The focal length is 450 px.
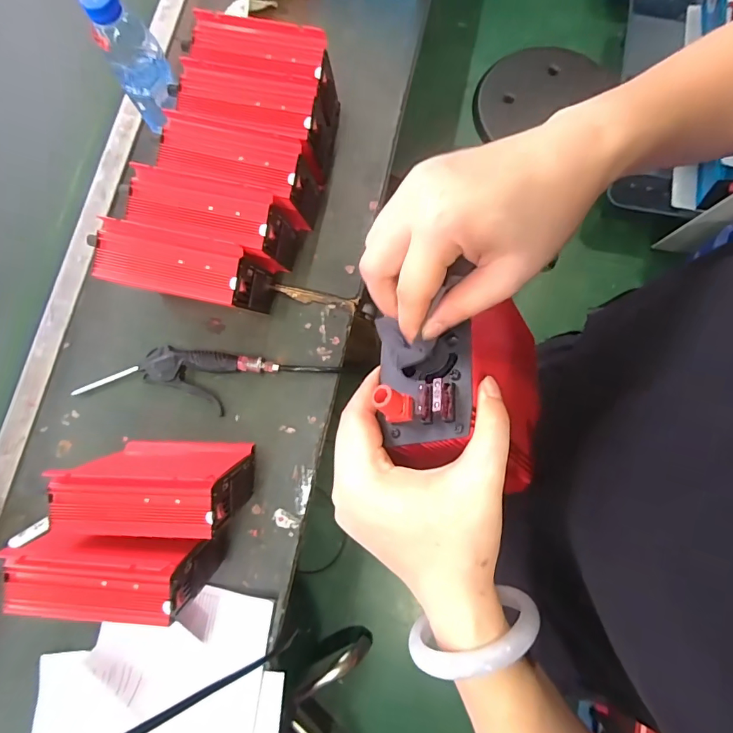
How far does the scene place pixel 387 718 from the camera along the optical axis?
3.784 ft

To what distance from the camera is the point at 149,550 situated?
18.25 inches

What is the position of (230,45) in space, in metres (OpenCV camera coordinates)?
(-0.166, -0.391, 0.547)

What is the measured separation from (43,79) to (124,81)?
0.56 m

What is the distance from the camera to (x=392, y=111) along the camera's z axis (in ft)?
2.29

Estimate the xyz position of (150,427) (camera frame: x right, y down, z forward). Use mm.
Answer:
(-302, 86, 629)

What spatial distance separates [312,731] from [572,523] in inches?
47.87

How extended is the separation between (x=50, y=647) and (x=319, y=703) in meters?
0.84

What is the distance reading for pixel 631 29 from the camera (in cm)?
130.5

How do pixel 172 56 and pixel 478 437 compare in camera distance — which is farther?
pixel 172 56

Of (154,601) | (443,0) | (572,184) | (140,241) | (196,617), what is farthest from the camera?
(443,0)

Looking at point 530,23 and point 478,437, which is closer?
point 478,437

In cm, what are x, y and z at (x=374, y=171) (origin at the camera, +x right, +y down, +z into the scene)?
(1.2, -29.2, 67.3)

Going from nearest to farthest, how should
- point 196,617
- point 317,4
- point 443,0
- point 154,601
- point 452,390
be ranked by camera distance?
1. point 452,390
2. point 154,601
3. point 196,617
4. point 317,4
5. point 443,0

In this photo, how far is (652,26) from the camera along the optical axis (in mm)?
1299

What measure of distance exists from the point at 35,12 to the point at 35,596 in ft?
3.60

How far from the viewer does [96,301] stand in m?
0.63

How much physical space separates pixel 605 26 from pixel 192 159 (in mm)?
1668

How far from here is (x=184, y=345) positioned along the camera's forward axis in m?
0.63

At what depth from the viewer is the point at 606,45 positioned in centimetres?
150.2

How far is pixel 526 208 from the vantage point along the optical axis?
208 millimetres

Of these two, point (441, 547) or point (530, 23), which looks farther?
point (530, 23)

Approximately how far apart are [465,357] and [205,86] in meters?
0.50
